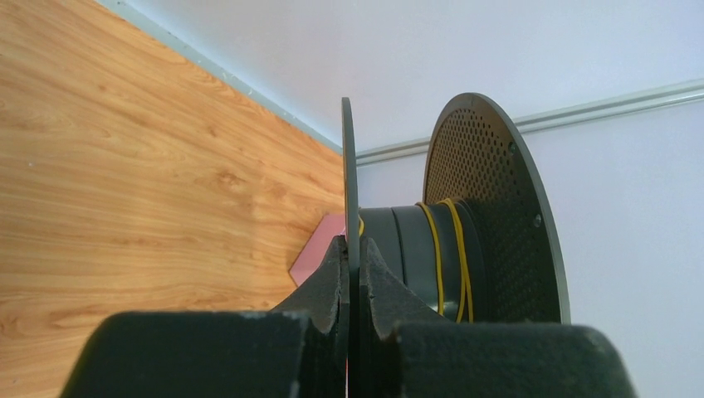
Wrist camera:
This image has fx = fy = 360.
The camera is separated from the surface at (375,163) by 92.2 cm.
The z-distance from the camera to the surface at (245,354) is 3.1 cm.
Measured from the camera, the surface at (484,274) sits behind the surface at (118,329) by 13.0 cm.
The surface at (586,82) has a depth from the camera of 63.7 cm.
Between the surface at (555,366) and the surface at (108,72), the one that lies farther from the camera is the surface at (108,72).
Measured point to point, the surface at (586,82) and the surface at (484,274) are 64.0 cm apart.
